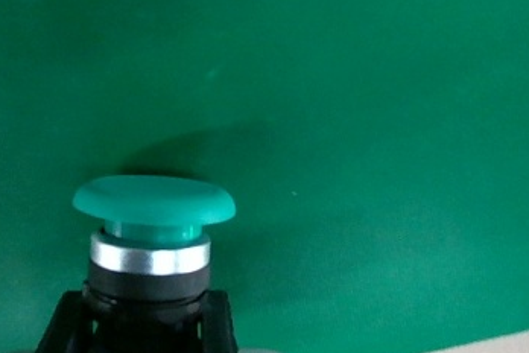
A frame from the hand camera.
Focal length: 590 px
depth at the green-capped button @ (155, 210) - 5.6 inches
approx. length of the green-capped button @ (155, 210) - 1.5 inches
